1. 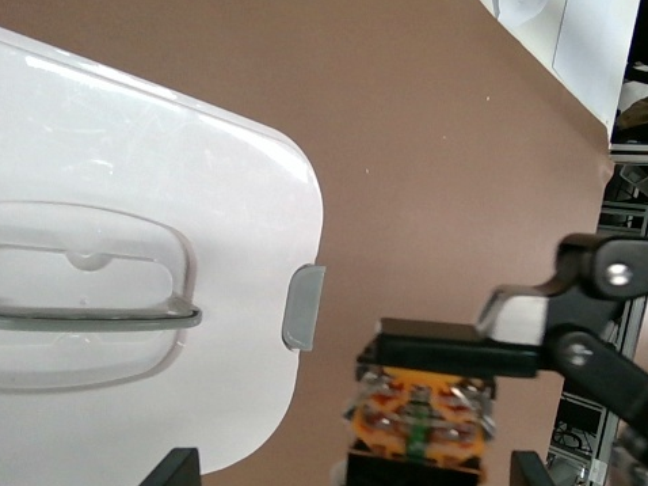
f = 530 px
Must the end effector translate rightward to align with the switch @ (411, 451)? Yes.
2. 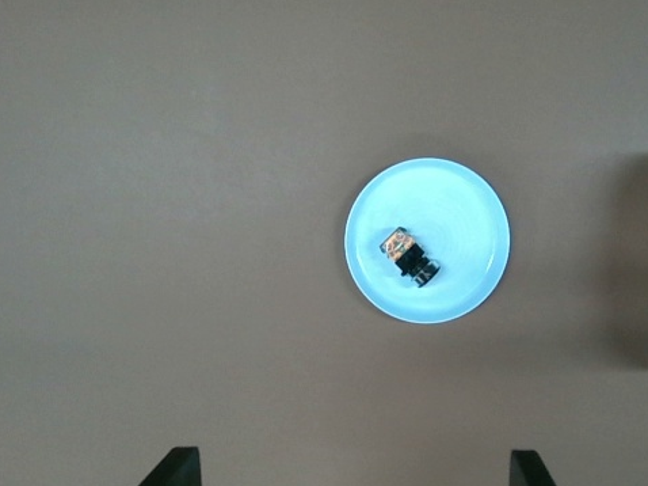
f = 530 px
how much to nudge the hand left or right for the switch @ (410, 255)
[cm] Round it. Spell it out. Three centimetres to the right.
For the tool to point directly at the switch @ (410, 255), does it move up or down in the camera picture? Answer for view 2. Up.
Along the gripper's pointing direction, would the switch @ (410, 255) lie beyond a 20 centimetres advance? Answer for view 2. Yes.
